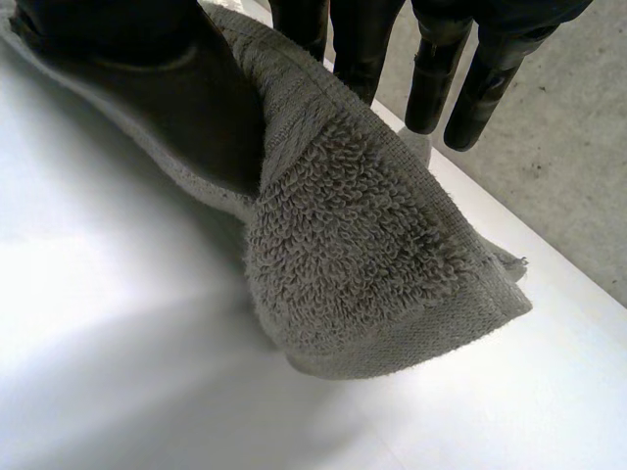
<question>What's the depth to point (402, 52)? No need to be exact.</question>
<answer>Approximately 71 cm.</answer>
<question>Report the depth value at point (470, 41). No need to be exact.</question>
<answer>Approximately 63 cm.</answer>
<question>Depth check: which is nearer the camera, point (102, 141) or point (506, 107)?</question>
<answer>Point (102, 141).</answer>
